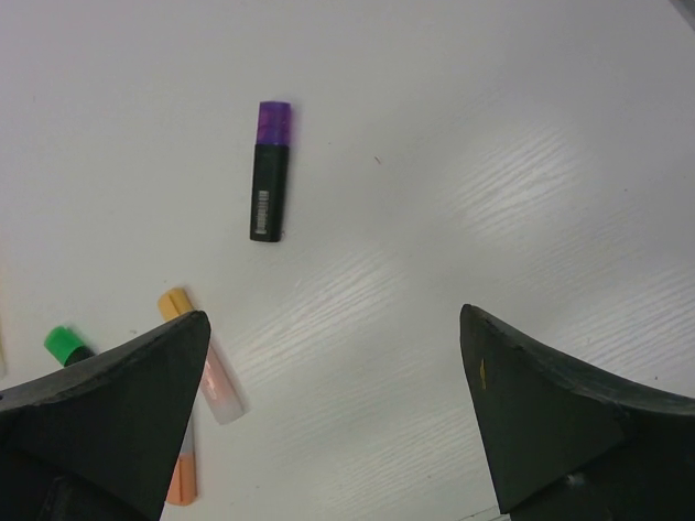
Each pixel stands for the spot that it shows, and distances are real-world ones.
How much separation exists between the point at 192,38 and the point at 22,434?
0.375 m

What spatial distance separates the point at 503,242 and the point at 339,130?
141 mm

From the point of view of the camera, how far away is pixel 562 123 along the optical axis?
10.74 inches

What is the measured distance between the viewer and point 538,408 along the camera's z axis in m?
0.088

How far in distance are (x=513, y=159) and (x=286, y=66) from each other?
0.183 meters

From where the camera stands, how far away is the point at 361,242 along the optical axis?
1.032 ft

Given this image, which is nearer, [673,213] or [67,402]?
[67,402]

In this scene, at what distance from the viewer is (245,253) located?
1.134 feet

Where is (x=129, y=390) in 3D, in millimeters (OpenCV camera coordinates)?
(-48, 29, 96)

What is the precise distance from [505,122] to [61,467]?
0.945ft

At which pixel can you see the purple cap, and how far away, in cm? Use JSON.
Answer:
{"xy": [275, 121], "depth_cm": 32.0}

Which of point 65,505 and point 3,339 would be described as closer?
point 65,505

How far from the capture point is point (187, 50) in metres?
0.364

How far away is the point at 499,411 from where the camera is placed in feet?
0.359

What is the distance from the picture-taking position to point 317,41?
0.326m

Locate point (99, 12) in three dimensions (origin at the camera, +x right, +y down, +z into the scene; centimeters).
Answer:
(-22.8, -22.8, 39.7)

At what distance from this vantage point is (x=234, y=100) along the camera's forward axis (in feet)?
1.146

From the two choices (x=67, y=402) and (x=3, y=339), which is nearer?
(x=67, y=402)
